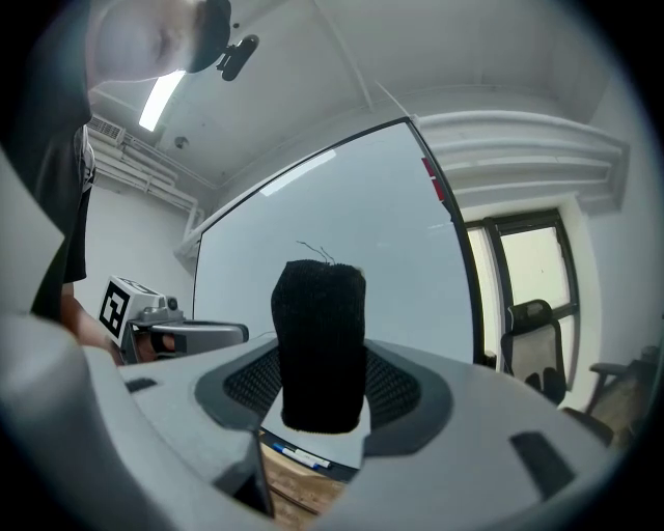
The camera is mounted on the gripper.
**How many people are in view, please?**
Just one person.

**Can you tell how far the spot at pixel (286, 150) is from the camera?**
178.1 cm

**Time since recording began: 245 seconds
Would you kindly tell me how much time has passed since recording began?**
It has been 245 seconds since recording began.

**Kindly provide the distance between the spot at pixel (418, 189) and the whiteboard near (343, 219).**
18.3 cm

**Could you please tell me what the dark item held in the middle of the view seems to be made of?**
It seems to be made of a black fabric with a few loose threads.

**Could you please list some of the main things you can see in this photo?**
I can see a whiteboard, a person, a window, office chairs, some pipes and a ceiling light.

